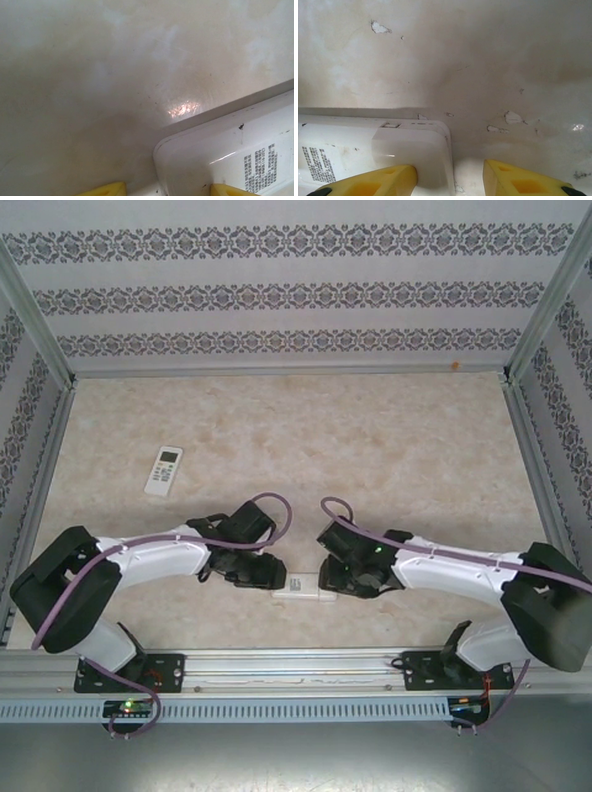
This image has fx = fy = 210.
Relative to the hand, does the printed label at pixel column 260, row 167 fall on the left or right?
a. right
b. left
a
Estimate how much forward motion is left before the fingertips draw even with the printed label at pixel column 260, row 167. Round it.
1 cm
